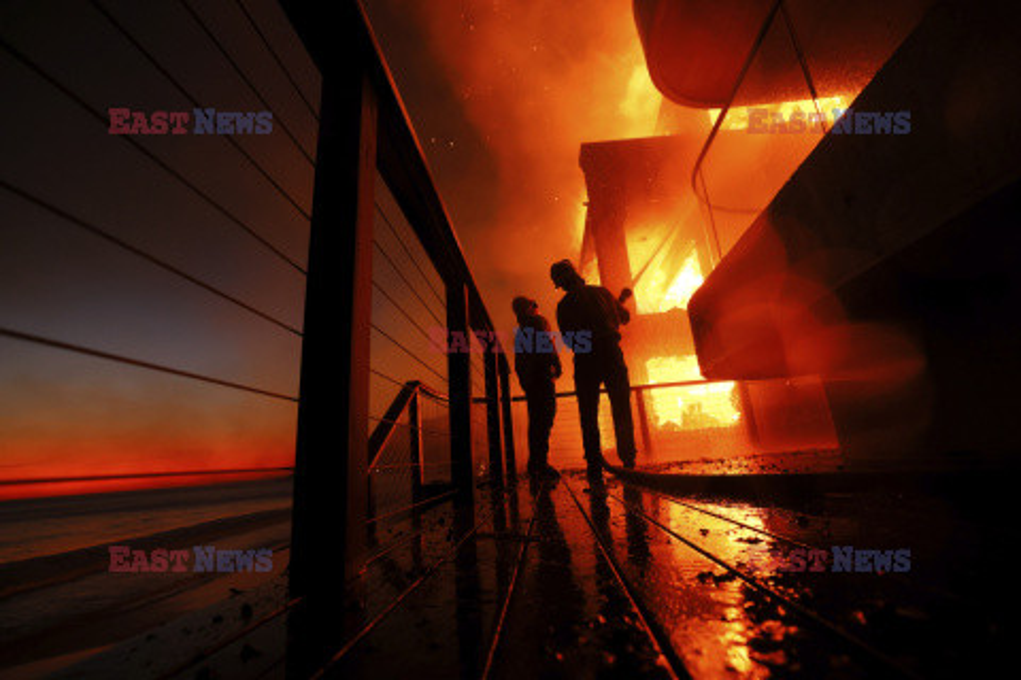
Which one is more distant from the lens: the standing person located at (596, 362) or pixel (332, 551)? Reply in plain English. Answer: I think the standing person located at (596, 362).
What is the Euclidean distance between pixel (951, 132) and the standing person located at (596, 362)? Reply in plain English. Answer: The distance is about 224 centimetres.
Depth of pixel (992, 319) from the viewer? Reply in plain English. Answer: 219 centimetres or so.
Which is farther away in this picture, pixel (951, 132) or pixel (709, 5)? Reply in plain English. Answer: Pixel (709, 5), by depth.
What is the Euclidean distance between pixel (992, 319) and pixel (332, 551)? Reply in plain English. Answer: Around 298 centimetres.
